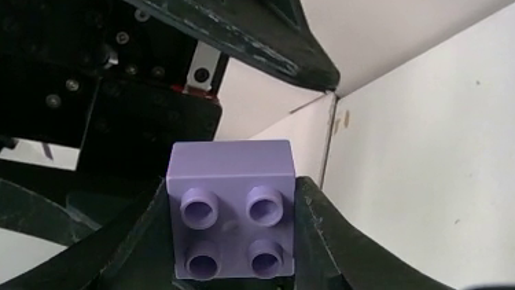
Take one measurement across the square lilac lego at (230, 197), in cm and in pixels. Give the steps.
True size ~ 3.5 cm
Edge pixels: (229, 142), (232, 277)
Size in the image = sqrt((232 - 229)**2 + (277 - 142)**2) = 135 px
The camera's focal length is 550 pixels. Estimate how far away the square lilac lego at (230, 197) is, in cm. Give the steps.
Depth = focal length * true size / size in the image = 550 * 3.5 / 135 = 14.3 cm
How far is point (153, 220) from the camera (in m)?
0.11
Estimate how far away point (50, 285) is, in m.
0.08
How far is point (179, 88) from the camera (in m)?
0.21
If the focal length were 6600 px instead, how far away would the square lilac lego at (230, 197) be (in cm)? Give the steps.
Depth = focal length * true size / size in the image = 6600 * 3.5 / 135 = 171.1 cm
